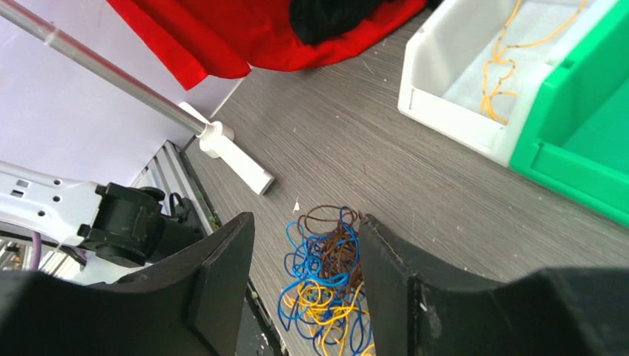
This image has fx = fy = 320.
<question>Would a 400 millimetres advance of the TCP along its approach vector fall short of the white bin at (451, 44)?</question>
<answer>No.</answer>
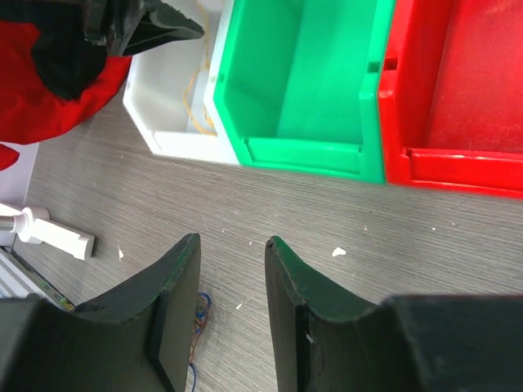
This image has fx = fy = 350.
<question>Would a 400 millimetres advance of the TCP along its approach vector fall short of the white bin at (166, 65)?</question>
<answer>No.</answer>
